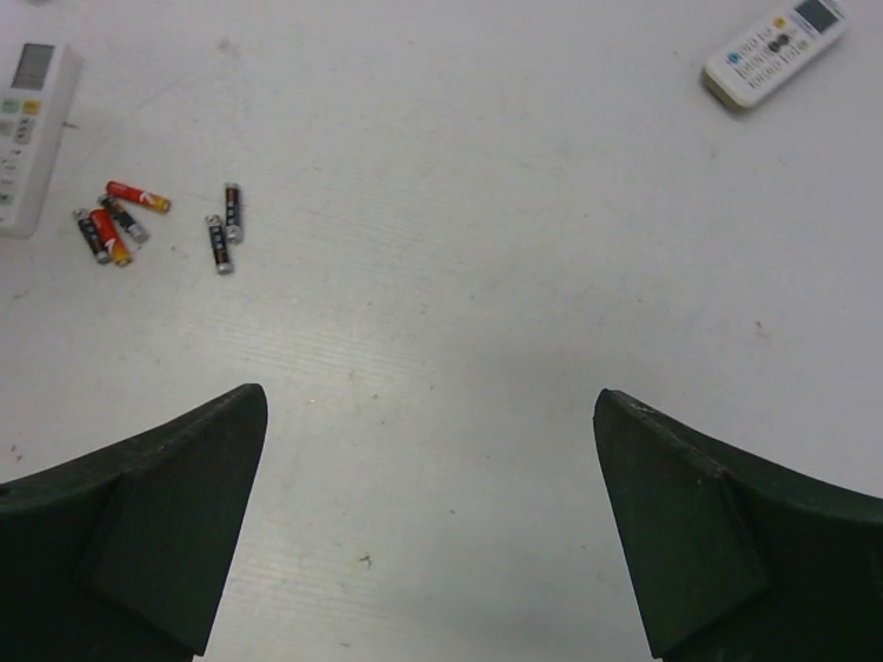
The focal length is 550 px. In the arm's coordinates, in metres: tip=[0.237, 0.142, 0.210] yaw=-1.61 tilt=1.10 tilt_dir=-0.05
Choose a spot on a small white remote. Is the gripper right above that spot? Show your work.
Small white remote: at (782, 42)
Spot straight below the gripper: (423, 433)
Gap right in the image ≈ 0.274 m
Gap up in the image ≈ 0.297 m
Image right, in the arm's axes = (cos(yaw), sin(yaw)) = (cos(-1.61), sin(-1.61)) = (-0.039, -0.999)
Image up, in the arm's axes = (-sin(yaw), cos(yaw)) = (0.999, -0.039)
Move = gap right × image right + gap up × image up = 0.274 × (-0.039, -0.999) + 0.297 × (0.999, -0.039) = (0.286, -0.285) m
Target = tip + move = (0.237, 0.142) + (0.286, -0.285) = (0.523, -0.143) m
Distance to move = √(0.286² + (-0.285)²) = 0.404 m
Lined up (within 0.02 m)? 0.404 ≥ 0.02, so no
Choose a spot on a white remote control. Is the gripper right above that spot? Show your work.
White remote control: at (42, 69)
Spot straight below the gripper: (423, 433)
Gap right in the image ≈ -0.275 m
Gap up in the image ≈ 0.250 m
Image right, in the arm's axes = (cos(yaw), sin(yaw)) = (cos(-1.61), sin(-1.61)) = (-0.039, -0.999)
Image up, in the arm's axes = (-sin(yaw), cos(yaw)) = (0.999, -0.039)
Move = gap right × image right + gap up × image up = -0.275 × (-0.039, -0.999) + 0.250 × (0.999, -0.039) = (0.260, 0.265) m
Target = tip + move = (0.237, 0.142) + (0.260, 0.265) = (0.497, 0.407) m
Distance to move = √(0.260² + 0.265²) = 0.371 m
Lined up (within 0.02 m)? 0.371 ≥ 0.02, so no
